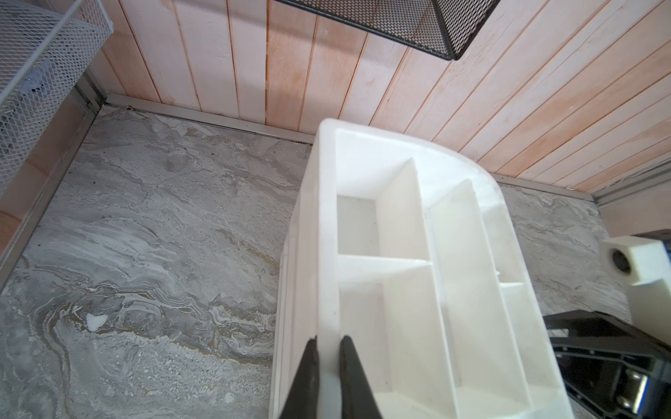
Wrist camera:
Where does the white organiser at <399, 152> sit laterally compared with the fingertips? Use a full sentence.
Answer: In the left-right direction, the white organiser at <399, 152> is displaced from the claw by 4.9 centimeters right.
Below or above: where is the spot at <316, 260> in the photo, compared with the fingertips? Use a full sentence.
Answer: In the photo, the spot at <316, 260> is above the fingertips.
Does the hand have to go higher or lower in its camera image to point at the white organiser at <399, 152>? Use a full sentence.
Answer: To face the white organiser at <399, 152> head-on, the arm should shift in its camera frame up.
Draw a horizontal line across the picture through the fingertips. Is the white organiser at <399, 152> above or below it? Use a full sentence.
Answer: The white organiser at <399, 152> appears above the fingertips in the picture.
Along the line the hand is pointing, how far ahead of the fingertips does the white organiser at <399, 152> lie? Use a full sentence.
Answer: Counting only the direction the gripper points, the white organiser at <399, 152> is ahead of the jaw tips by 10.3 centimeters.
